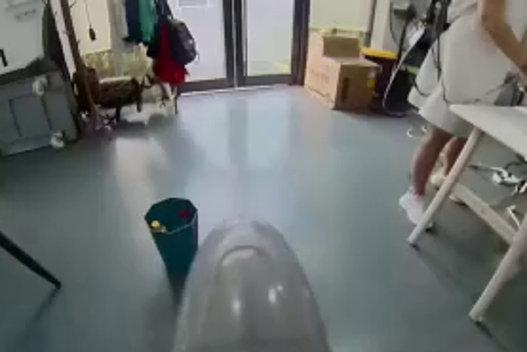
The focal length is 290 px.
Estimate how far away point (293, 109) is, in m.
2.629
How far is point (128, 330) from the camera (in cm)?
105.1
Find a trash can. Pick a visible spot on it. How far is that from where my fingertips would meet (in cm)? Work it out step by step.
Where the fingertips would meet: at (261, 342), depth ≈ 11.0 cm
Trash can: at (172, 242), depth ≈ 112.6 cm
Forward = object depth − fingertip depth = 112.6 − 11.0 = 101.6 cm
Right of the fingertips ≈ -28.4 cm
Down from the fingertips ≈ 7.4 cm
Total distance = √(forward² + right² + down²) = √(101.6² + (-28.4)² + 7.4²) = 105.8 cm
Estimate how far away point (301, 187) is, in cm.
170.5
